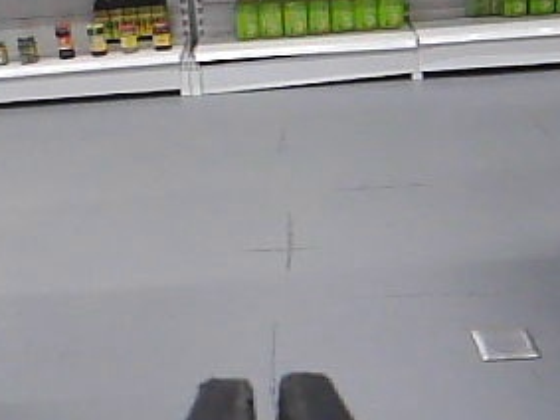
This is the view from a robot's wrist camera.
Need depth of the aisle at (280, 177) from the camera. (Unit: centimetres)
Around 300.1 cm.
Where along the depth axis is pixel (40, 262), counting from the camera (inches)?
It's 99.5 in away.
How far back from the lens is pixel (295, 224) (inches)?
Its depth is about 104.3 in.
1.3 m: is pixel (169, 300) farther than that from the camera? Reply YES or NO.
YES
